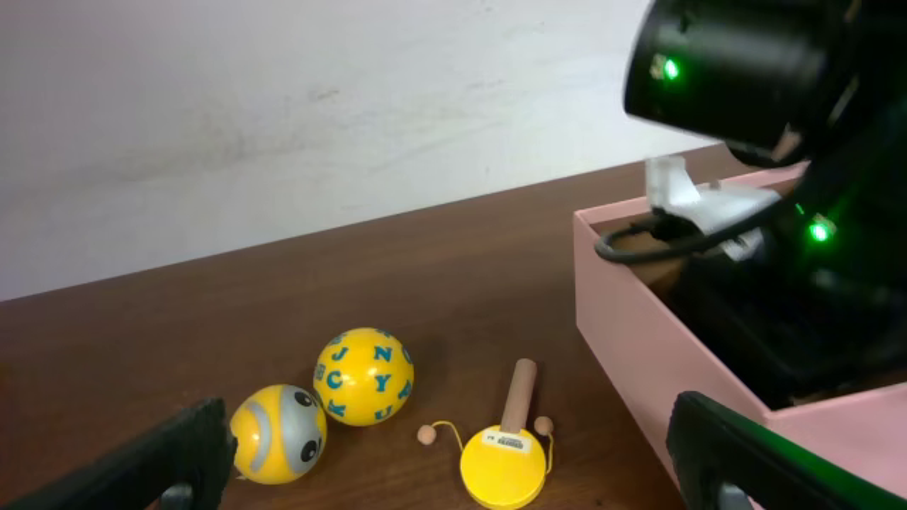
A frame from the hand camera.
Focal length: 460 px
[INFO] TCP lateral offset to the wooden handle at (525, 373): 4.8 cm to the right.
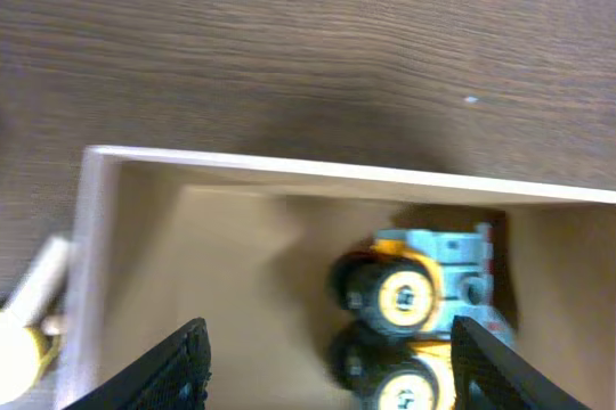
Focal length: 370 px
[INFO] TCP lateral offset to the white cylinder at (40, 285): 15.0 cm to the left.
